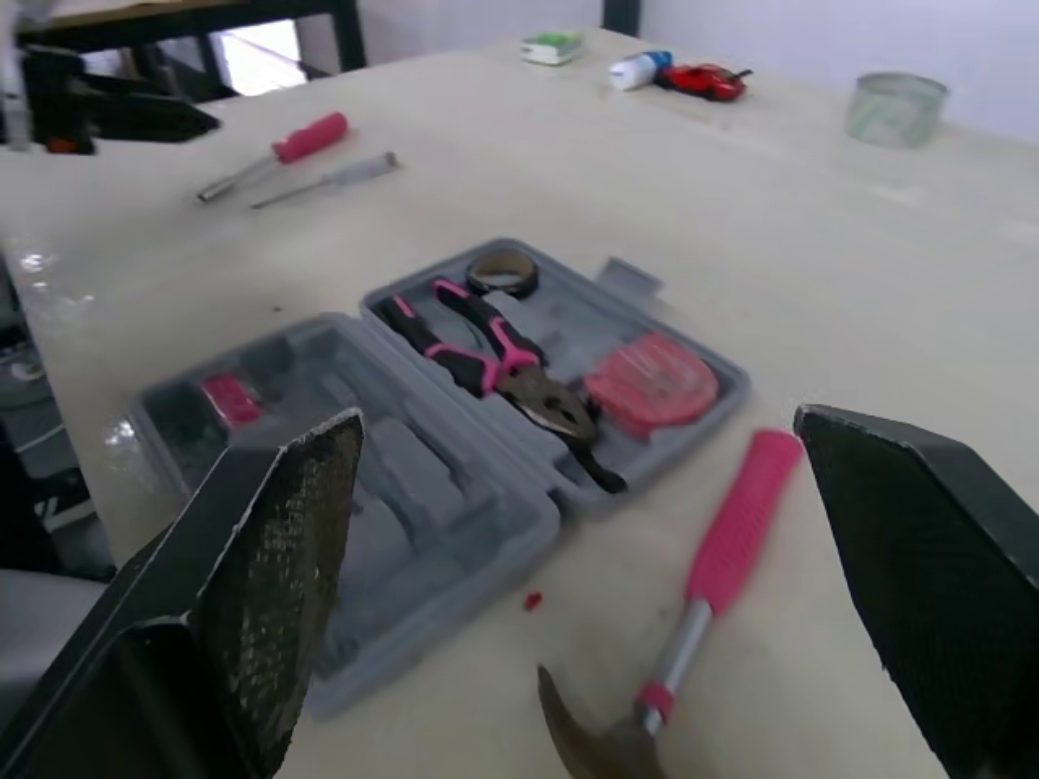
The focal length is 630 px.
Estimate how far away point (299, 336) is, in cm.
33.6
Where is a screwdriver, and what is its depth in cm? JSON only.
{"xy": [327, 130], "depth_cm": 58.1}
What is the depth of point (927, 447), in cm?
7.4
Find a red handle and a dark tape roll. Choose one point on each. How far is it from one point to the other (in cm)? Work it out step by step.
Red handle: pixel (734, 542), depth ~ 24.8 cm
Dark tape roll: pixel (507, 268), depth ~ 39.5 cm
Gap across the image ~ 16.5 cm
Depth gap = 39.5 - 24.8 = 14.7 cm
Straight-line distance = sqrt(gap across the image**2 + depth gap**2) = sqrt(16.5**2 + 14.7**2) = 22.1 cm
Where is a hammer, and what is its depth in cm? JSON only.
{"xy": [622, 753], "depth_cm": 19.5}
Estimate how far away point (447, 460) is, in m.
0.284
